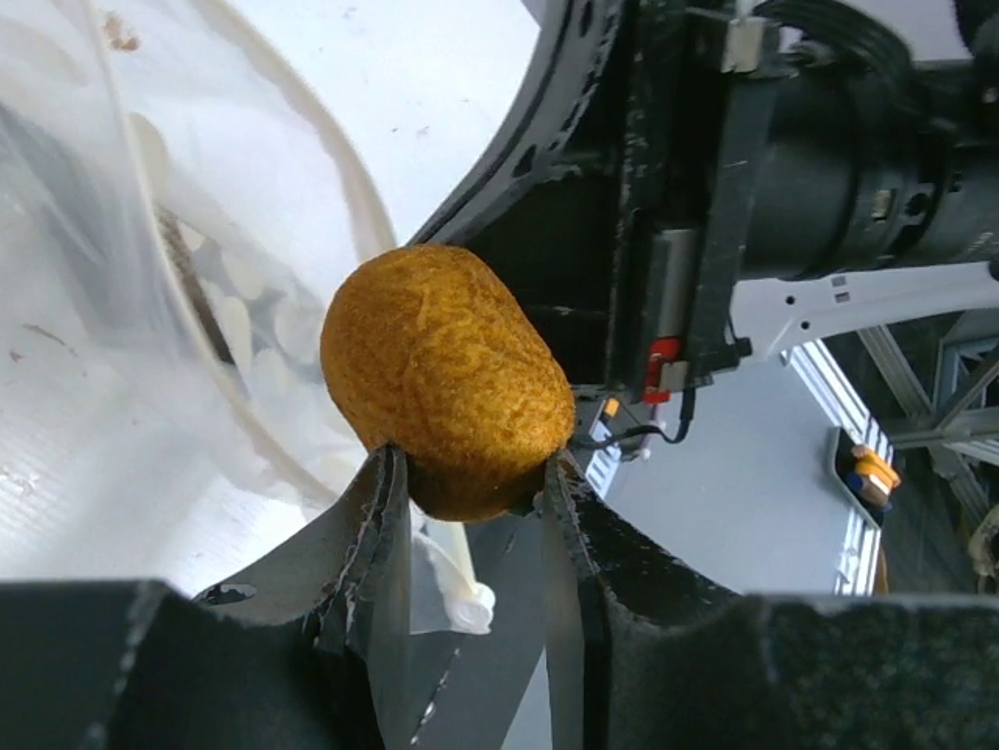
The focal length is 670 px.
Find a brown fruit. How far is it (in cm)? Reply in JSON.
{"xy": [445, 382], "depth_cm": 13.3}
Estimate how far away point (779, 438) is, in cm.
74.4
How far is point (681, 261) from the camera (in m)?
0.161
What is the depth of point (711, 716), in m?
0.039
